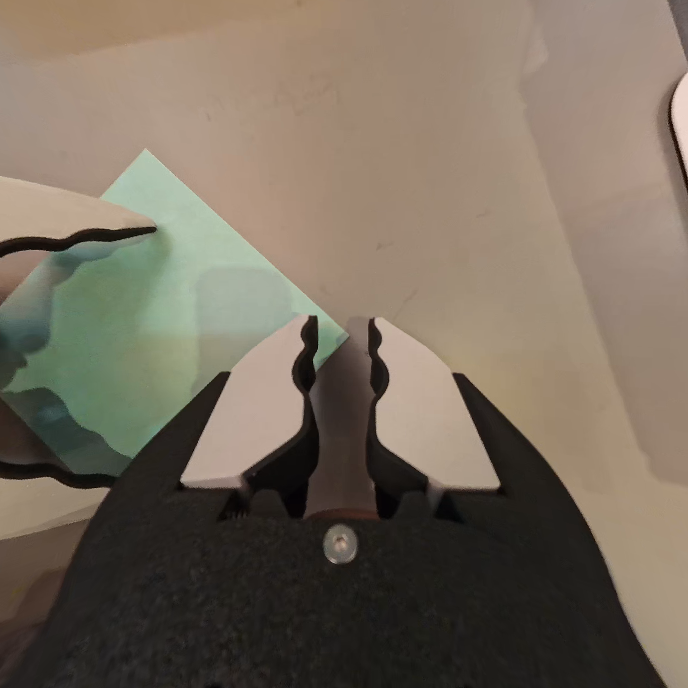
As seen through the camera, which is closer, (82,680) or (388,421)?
(82,680)

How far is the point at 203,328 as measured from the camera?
15.5cm

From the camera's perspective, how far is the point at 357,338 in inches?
5.97

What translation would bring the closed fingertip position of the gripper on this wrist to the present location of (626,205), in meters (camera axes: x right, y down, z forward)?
(0.146, -0.061, 0.006)

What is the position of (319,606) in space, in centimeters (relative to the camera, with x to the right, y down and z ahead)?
(-0.4, 3.8, 4.2)

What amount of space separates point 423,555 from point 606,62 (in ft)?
0.80

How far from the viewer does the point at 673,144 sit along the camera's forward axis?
5.86 inches

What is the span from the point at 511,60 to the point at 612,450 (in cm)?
21.0

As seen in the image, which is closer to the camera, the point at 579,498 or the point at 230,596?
the point at 230,596

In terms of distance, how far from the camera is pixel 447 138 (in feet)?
0.51

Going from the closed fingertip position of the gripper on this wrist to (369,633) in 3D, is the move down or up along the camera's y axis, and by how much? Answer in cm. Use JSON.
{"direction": "down", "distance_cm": 5.1}

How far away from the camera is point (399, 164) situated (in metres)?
0.15

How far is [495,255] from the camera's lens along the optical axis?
151mm

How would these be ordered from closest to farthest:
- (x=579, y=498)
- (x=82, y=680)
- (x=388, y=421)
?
(x=82, y=680) < (x=388, y=421) < (x=579, y=498)

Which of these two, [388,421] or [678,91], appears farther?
[678,91]

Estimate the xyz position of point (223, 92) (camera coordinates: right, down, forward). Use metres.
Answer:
(-0.067, -0.139, 0.160)

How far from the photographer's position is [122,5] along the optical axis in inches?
6.45

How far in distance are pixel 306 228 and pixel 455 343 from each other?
10.0 cm

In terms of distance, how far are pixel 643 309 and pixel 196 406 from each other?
206 mm

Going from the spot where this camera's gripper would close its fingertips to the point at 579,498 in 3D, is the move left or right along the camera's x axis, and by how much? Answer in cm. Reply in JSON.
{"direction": "right", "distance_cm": 11.7}

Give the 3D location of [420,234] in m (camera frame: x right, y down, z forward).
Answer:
(0.040, -0.058, 0.153)

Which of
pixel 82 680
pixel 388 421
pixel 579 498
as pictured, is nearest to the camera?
pixel 82 680

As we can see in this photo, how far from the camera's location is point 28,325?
0.16m

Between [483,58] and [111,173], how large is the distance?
0.21 meters

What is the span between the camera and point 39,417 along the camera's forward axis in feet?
0.51

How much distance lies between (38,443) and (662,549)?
0.32 metres

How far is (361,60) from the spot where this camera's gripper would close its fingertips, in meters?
0.14
